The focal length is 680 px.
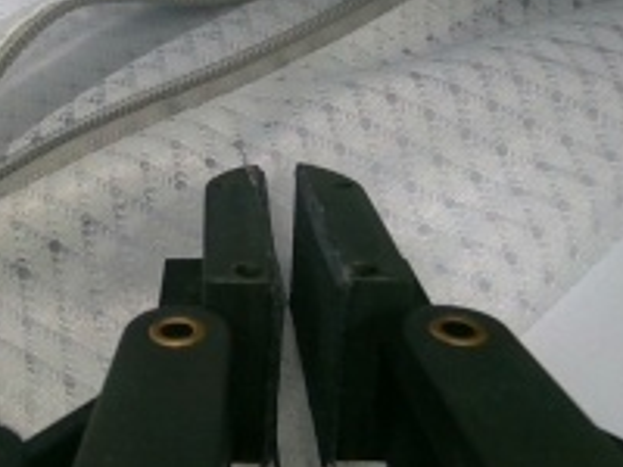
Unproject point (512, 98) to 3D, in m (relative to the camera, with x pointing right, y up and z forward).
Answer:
(0.031, 0.021, 0.109)

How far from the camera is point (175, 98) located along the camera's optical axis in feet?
0.349

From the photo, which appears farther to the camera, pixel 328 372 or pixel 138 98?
pixel 138 98

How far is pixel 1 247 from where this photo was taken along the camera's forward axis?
94 millimetres

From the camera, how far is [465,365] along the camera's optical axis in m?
0.065

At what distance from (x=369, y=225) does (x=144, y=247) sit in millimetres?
32

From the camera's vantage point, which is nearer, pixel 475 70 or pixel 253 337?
pixel 253 337

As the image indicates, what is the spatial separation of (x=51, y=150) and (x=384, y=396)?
0.196 ft

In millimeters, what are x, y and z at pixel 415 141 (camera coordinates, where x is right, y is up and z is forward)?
(15, 14, 105)

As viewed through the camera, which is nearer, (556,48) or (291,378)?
(291,378)

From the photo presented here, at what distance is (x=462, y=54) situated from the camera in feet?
0.381

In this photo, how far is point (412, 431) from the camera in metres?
0.070

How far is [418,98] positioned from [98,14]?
6.5 centimetres

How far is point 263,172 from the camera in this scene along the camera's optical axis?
0.099 metres

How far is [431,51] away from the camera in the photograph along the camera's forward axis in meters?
0.122

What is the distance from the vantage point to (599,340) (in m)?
0.118
